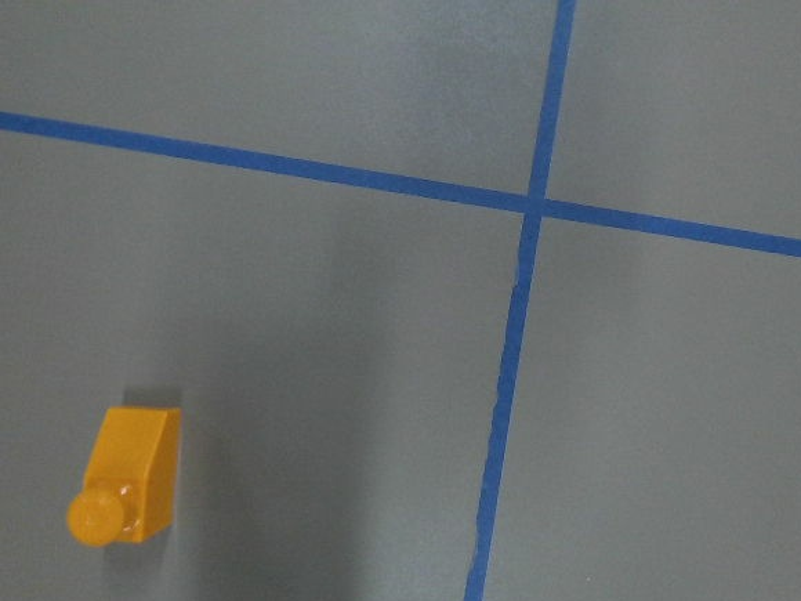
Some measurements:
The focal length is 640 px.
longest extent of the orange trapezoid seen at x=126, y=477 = 2.6 inches
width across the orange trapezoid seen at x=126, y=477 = 1.8 inches
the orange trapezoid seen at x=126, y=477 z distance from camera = 12.2 inches
